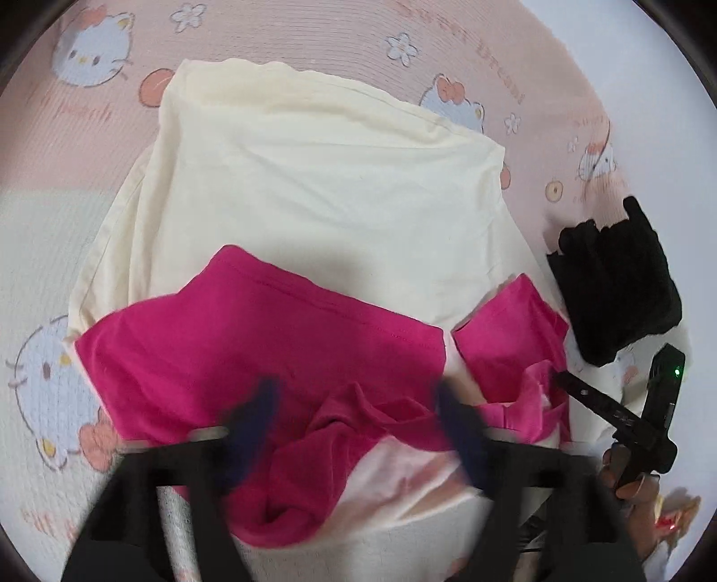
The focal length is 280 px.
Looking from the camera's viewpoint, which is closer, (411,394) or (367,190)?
(411,394)

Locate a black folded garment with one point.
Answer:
(614, 286)

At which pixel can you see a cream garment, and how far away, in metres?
(313, 179), 0.243 metres

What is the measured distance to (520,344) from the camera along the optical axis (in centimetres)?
25.0

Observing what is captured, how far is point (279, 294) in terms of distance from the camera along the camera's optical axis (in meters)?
0.18

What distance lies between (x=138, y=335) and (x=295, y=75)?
327 mm

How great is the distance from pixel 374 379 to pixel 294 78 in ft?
1.13

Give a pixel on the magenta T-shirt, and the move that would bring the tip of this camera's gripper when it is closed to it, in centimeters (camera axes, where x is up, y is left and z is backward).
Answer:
[251, 340], offset (1.0, 6.6, -3.3)

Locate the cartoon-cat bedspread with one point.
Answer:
(53, 250)

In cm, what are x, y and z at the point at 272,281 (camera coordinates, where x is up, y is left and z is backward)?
(1.3, 5.7, -18.2)

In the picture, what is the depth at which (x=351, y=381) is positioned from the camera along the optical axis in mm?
177

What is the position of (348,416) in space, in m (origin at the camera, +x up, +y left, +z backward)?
(-0.068, 0.005, -0.152)

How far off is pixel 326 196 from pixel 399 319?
5.13 inches

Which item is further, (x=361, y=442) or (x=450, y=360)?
(x=450, y=360)

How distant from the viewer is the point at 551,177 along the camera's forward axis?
0.45m

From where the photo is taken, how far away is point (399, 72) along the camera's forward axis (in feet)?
0.98

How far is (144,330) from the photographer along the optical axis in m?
0.13

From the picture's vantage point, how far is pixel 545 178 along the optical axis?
44.9 cm

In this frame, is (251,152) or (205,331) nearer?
(205,331)

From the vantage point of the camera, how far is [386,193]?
10.79 inches

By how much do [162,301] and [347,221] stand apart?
0.17 m
